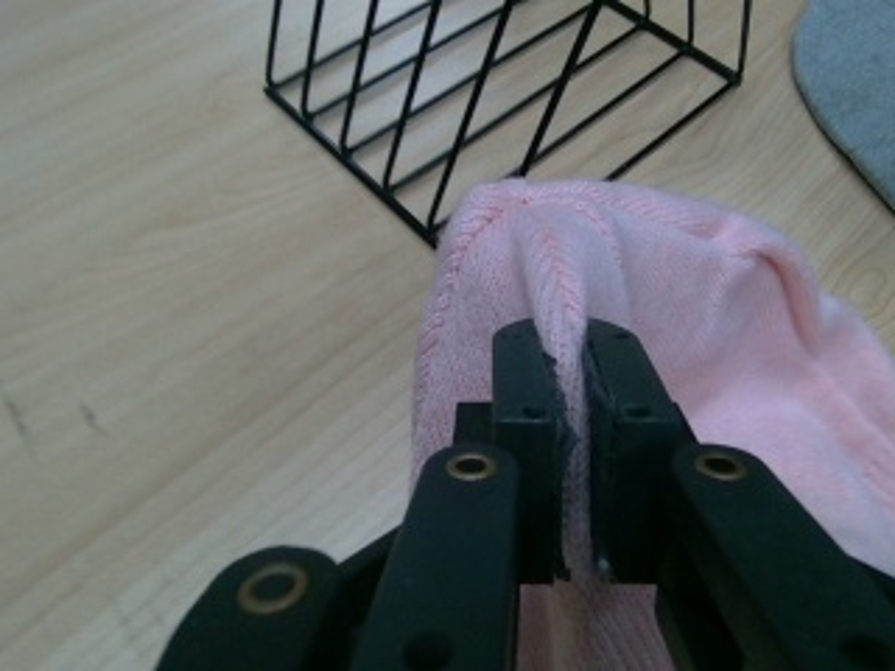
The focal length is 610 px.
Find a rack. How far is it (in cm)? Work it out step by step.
Pixel: (434, 74)
Edge pixels: (300, 123), (686, 123)
Apparent span = 686 - 300 = 386 px
Actual span ≈ 19.0 cm
Distance from the camera = focal length * actual span / apparent span = 610 * 19.0 / 386 = 30.0 cm
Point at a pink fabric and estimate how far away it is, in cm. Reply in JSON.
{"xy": [566, 253], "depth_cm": 12.8}
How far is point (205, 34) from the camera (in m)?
0.325
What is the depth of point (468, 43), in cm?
32.7
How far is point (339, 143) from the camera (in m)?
0.283
